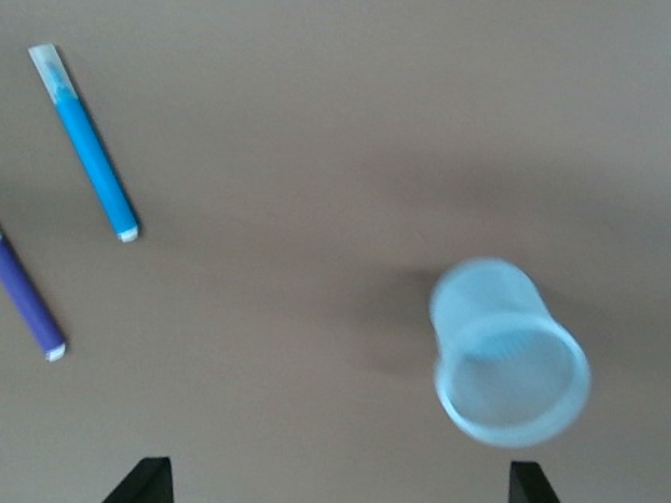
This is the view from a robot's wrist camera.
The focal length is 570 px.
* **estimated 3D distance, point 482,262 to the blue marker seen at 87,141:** 29 centimetres
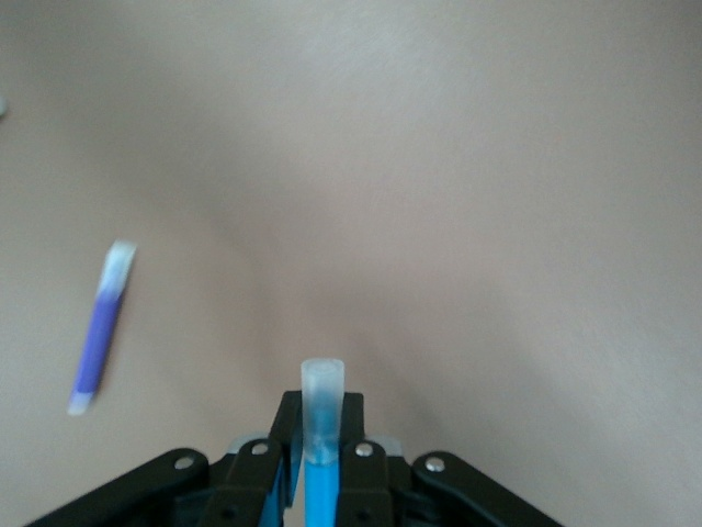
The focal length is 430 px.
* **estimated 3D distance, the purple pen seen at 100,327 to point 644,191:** 38 centimetres
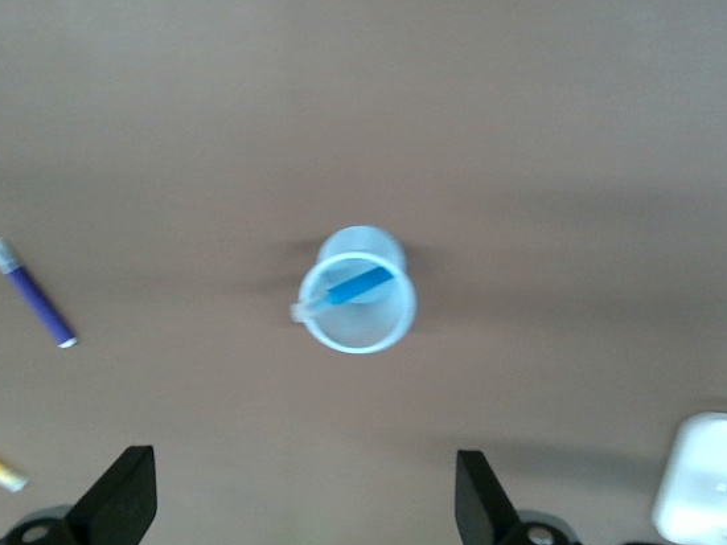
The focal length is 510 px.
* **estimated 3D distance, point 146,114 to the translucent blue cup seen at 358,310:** 27 centimetres
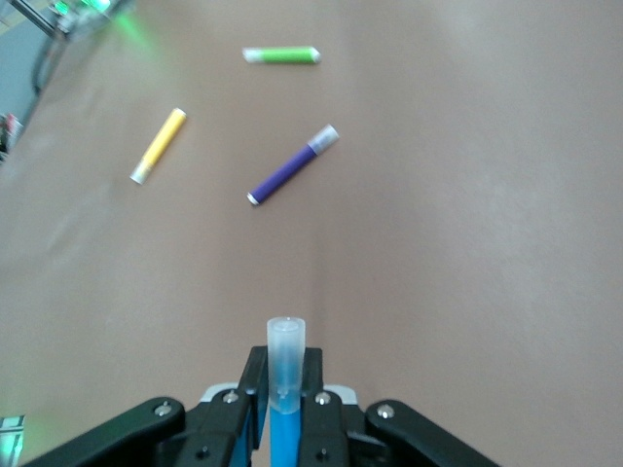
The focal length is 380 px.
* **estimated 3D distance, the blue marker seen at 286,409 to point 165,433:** 6 centimetres
